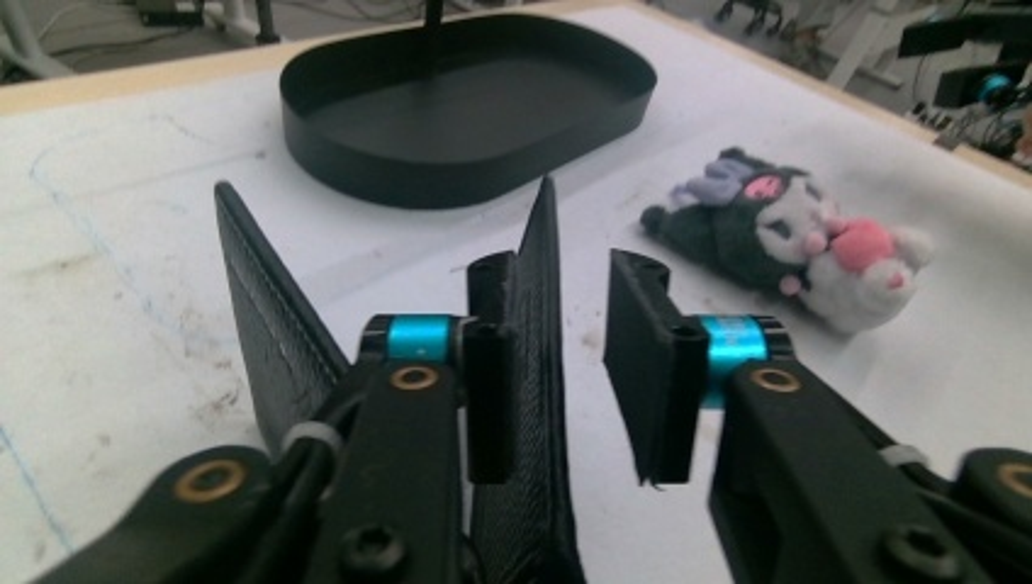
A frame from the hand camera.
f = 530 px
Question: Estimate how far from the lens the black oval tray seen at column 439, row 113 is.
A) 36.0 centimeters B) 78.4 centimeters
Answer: A

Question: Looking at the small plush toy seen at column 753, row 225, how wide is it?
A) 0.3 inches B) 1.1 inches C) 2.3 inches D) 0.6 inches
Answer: C

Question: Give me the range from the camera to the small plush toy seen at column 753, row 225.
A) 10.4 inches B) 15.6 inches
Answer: A

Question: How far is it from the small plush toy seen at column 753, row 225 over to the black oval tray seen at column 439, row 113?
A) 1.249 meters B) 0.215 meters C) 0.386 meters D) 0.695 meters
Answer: B

